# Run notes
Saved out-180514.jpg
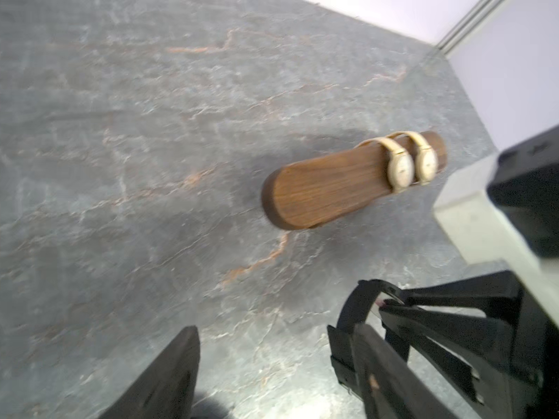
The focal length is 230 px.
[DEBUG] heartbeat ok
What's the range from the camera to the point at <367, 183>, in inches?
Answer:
9in or so.
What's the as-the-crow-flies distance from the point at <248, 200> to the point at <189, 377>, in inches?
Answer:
It comes to 7in.
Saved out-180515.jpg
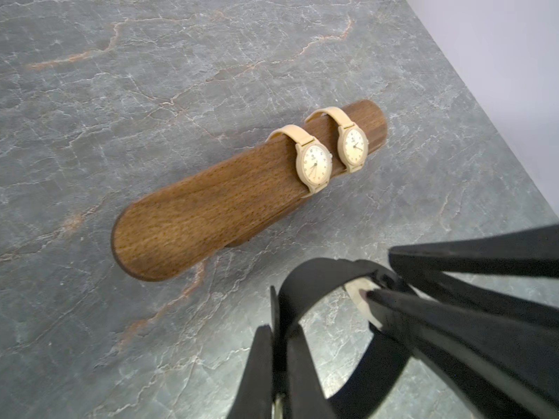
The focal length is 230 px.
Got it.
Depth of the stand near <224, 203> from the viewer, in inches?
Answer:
I'd say 6in.
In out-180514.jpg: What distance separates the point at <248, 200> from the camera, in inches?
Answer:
Close to 10in.
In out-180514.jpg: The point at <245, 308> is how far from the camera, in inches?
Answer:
I'd estimate 9in.
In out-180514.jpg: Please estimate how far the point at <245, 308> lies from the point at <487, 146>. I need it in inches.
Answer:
That's roughly 25in.
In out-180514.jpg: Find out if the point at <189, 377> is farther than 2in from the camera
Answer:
yep
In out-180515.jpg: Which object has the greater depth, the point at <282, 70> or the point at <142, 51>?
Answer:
The point at <282, 70>, I'd say.
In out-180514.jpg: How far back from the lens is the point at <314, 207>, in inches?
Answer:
Approximately 7in.
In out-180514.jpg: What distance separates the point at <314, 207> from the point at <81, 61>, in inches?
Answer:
I get 11in.
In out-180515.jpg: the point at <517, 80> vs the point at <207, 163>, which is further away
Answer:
It's the point at <517, 80>.
